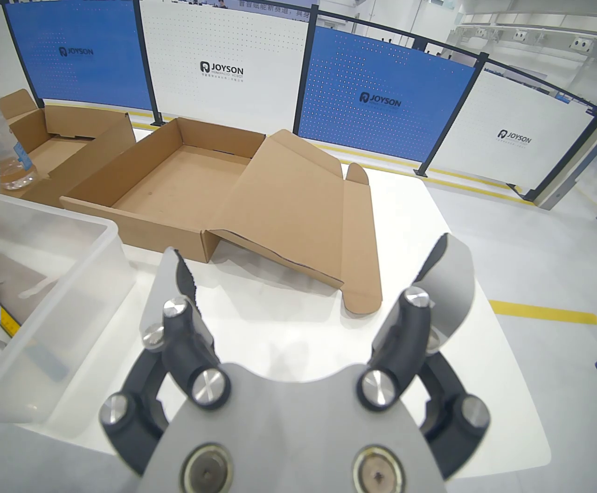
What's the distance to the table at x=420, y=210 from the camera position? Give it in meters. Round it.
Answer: 0.51 m.
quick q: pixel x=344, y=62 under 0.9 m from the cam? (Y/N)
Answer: N.
